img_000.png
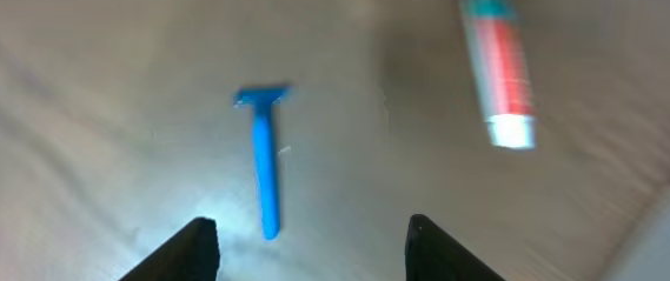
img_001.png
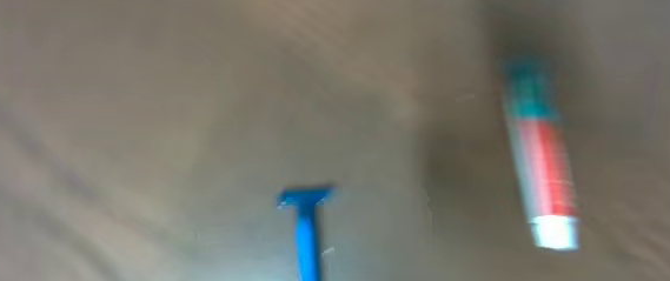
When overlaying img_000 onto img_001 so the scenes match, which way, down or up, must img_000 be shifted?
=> Down.
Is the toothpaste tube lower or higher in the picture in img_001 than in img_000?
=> Lower.
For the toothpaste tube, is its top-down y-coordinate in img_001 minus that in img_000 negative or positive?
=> Positive.
